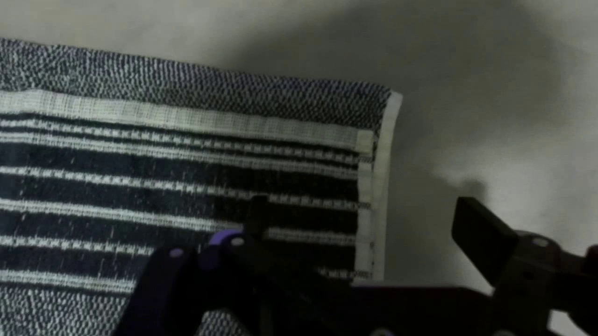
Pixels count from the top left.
[request] Which is the more faraway one, the surface at (560, 90) or the surface at (79, 136)? Answer in a sentence.
[reply] The more distant is the surface at (560, 90).
[request] Work out how far the surface at (222, 62) is from the camera's viewpoint. Report lengths in millimetres. Tell me briefly.
[reply] Around 216 millimeters.
[request] Need depth of the surface at (192, 104) from the camera. Report lengths in millimetres. Answer in a sentence.
[reply] That's 194 millimeters.
[request] How far does the surface at (550, 146) sit from the surface at (79, 136) (millimetres)? Tell me briefly.
[reply] 279 millimeters or so.
[request] Please tell me the depth of the surface at (550, 146) as seen from the camera. Report lengths in millimetres. Tell me briefly.
[reply] Roughly 214 millimeters from the viewpoint.
[request] Taking depth into account, what's the distance between the surface at (222, 62) and the surface at (107, 91) (millimetres)? Tell me briefly.
[reply] About 68 millimeters.
[request] What is the distance between the camera and the surface at (205, 49) (millimetres)? Tell me briefly.
[reply] Looks like 217 millimeters.
